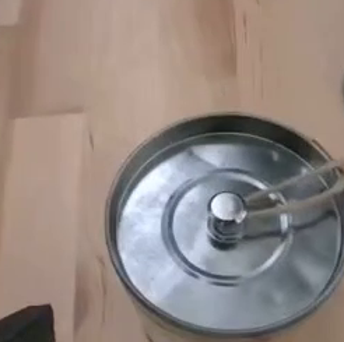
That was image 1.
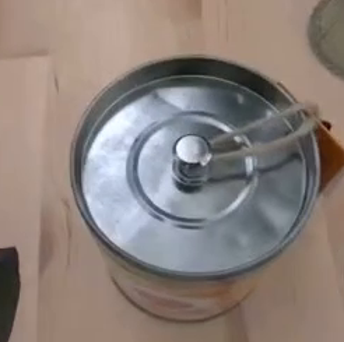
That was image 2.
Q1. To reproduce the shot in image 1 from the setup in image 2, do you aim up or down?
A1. up

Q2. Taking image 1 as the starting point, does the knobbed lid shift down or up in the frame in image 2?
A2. up

